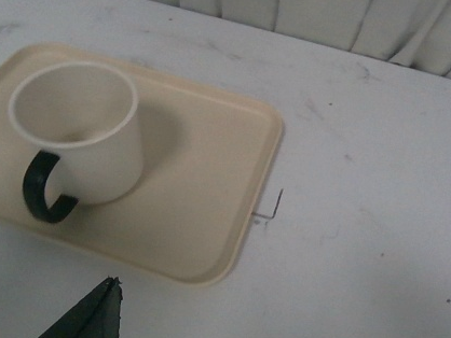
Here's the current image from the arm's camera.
1. The mug at pixel (74, 109) on the left side of the tool?
(A) Yes
(B) No
(A)
2. How far must you still advance to be level with the mug at pixel (74, 109)?
(A) 251.9 cm
(B) 58.1 cm
(C) 27.9 cm
(D) 121.0 cm
(C)
